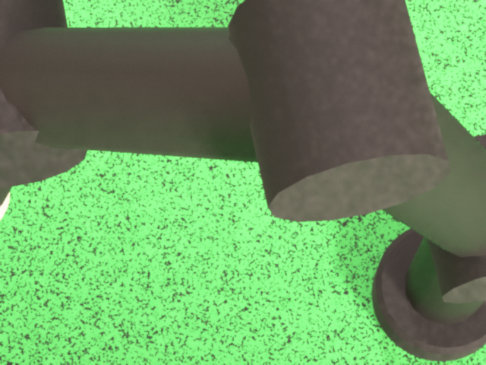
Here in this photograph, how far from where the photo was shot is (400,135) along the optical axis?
0.470 m

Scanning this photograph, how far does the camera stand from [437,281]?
801 mm

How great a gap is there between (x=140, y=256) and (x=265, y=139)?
45.9 cm

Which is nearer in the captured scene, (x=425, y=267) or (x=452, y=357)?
(x=425, y=267)

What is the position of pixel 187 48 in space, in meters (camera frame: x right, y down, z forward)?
(-0.023, -0.055, 0.526)

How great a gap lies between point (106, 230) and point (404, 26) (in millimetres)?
482

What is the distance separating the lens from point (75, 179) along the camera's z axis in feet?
3.126

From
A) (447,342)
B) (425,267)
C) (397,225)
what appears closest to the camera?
(425,267)

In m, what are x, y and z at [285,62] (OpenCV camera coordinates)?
(0.016, -0.045, 0.482)

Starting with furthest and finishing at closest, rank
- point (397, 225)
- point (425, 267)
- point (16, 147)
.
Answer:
point (397, 225) > point (425, 267) > point (16, 147)

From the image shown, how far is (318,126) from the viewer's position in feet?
1.546

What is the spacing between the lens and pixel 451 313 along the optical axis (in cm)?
85.1

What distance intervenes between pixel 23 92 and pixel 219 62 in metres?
0.109

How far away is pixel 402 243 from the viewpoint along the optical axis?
2.958 feet

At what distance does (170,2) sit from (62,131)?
1.457 feet

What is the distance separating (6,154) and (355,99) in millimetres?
201

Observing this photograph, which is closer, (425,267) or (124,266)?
(425,267)

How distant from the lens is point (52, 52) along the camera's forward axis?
56.9cm

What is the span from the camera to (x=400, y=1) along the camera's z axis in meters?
0.502

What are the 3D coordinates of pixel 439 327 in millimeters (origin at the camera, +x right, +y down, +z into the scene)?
(136, 100, 883)

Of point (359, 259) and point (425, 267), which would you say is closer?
point (425, 267)

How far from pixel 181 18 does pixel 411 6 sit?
0.590 feet

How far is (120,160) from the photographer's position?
95.8 cm
